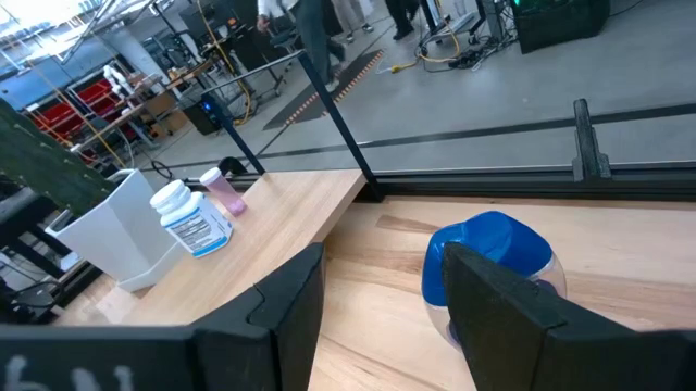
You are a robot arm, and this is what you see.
Would the NumPy slice img[:, img.shape[1] // 2:] include the white cap at (x=172, y=196)? no
To set a sponge in the same half of the image as the small pink bottle at (x=213, y=180), should the robot put it in the right or left half? left
Could the gripper sweep through the whole right half of the photo and hit the white cap at (x=172, y=196)? no
